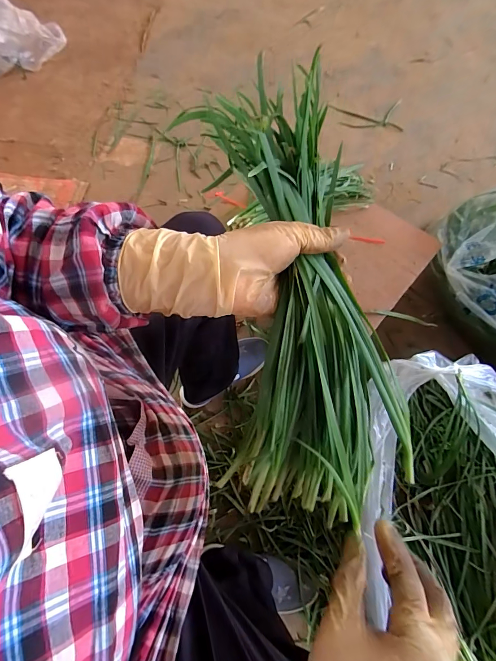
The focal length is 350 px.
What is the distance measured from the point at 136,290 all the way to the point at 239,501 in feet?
2.088

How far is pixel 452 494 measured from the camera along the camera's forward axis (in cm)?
68.6

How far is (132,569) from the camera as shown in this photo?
23.7 centimetres

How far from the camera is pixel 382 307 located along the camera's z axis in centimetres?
67.3

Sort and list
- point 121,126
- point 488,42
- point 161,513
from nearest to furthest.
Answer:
point 161,513, point 121,126, point 488,42

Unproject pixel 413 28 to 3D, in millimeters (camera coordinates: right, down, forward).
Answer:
(722, -1319, 1515)

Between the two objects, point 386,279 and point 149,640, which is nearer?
point 149,640

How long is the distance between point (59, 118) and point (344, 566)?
157.6 centimetres

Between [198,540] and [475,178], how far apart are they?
1326 millimetres

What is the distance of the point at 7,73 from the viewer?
1328 millimetres

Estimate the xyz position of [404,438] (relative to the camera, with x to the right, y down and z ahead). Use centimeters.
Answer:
(14.7, 10.2, 32.7)

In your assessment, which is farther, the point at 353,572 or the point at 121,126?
the point at 121,126

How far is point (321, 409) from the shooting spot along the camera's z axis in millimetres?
295

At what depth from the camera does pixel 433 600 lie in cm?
23.5

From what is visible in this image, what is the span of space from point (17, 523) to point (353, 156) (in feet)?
4.199

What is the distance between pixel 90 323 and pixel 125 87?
144.3 cm

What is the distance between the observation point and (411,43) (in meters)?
1.457

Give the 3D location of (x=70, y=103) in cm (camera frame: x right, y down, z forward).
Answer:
(-65.6, -83.7, 128.0)

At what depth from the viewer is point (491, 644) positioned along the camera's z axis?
0.571 meters

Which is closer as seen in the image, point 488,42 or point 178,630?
point 178,630

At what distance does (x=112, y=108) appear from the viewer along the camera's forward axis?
1.303m

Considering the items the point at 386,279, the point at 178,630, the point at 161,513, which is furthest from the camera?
the point at 386,279

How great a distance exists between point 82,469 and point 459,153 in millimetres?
1474
